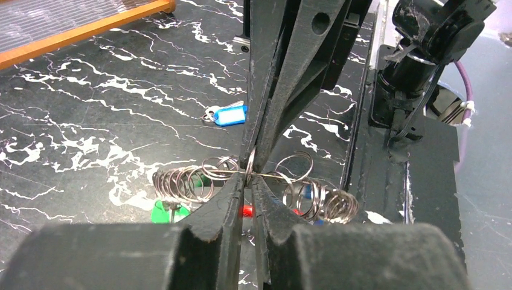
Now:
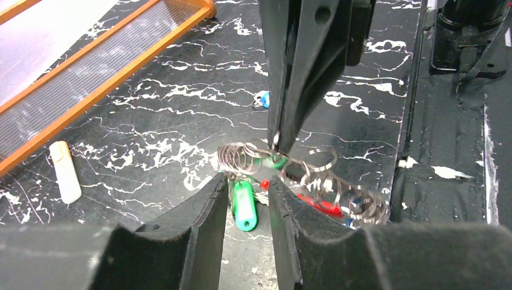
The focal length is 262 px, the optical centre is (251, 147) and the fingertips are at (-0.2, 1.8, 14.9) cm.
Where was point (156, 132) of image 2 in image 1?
[80, 126]
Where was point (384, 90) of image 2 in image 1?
[332, 132]
